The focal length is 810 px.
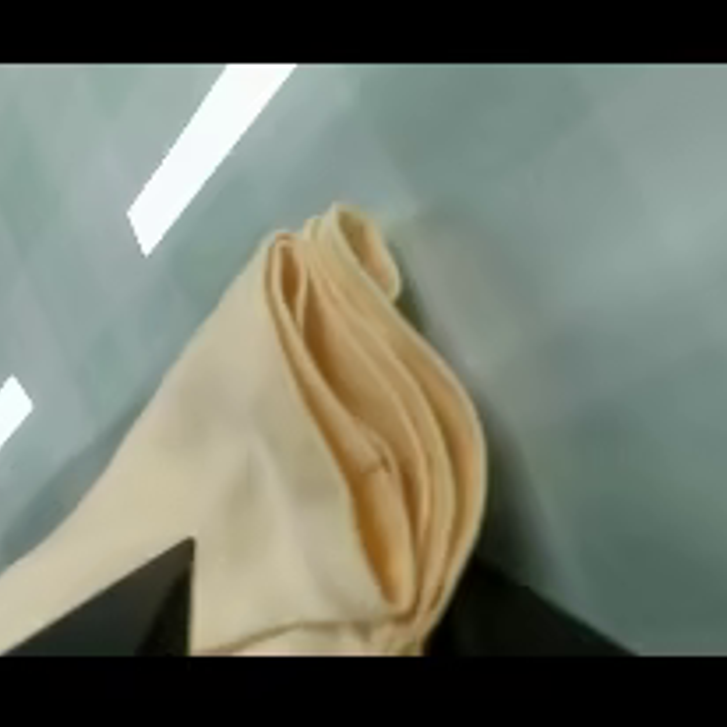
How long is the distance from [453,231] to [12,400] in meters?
0.191

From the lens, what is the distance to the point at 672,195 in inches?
4.76

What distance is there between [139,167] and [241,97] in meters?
0.041

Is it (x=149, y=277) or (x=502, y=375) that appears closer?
(x=502, y=375)

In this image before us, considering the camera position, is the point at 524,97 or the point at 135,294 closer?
the point at 524,97

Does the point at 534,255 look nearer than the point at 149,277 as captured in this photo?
Yes

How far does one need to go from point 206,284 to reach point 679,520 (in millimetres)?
116

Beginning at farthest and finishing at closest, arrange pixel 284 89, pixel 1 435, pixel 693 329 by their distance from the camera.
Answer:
pixel 1 435
pixel 284 89
pixel 693 329

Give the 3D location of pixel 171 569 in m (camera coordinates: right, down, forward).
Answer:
(-0.041, 0.044, 0.169)

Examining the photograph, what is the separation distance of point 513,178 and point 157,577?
10.4 cm

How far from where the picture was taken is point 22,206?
24.1cm

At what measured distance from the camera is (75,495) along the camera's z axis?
261 mm

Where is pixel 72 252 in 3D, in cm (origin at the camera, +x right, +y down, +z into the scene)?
(-8.3, -3.2, 22.8)

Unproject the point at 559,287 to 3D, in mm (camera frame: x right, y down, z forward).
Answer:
(32, -12, 135)

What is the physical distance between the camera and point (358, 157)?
156 millimetres

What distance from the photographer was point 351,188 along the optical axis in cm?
15.9

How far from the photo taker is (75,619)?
13.9cm

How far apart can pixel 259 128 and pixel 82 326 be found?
0.094 metres

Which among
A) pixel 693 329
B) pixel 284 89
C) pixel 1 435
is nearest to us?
pixel 693 329

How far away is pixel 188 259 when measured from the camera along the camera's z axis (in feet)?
0.642

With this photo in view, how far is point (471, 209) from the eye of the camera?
0.143 m

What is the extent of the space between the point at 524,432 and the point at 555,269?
0.097 ft

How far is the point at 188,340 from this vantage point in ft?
0.661
